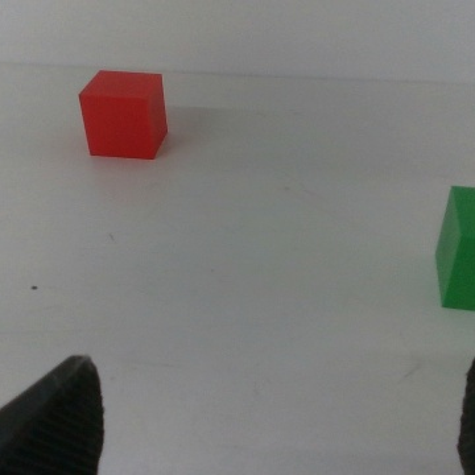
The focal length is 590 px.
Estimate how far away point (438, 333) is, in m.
0.317
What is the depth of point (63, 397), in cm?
9.5
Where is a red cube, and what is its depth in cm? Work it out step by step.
Position in the image: (123, 114)
Opposite edges: (123, 71), (123, 157)
Span in the image = 157 - 71 = 86 px
Real span: about 6.9 cm
Distance from the camera = focal length * real span / span in the image = 590 * 6.9 / 86 = 47.3 cm
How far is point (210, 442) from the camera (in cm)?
26.2
